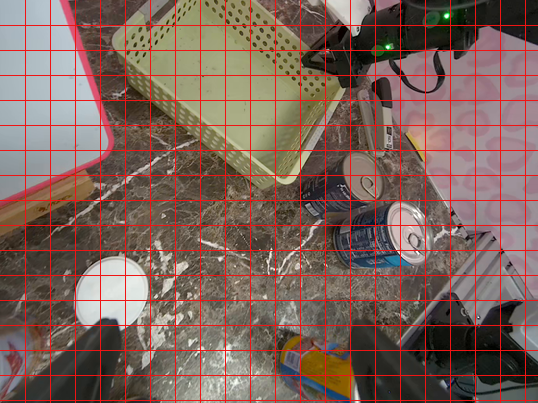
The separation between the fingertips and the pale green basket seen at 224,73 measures 442 mm.
